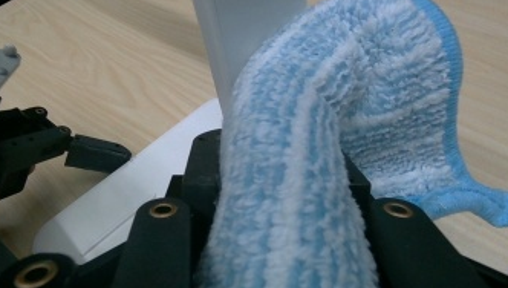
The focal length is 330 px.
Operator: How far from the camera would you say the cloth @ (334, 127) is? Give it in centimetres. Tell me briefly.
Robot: Roughly 8.7 cm from the viewpoint.
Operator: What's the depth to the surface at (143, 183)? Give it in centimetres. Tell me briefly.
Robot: I'd say 22.1 cm.
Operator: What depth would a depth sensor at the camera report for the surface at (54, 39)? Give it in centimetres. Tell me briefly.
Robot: The surface at (54, 39) sits about 35.1 cm away.
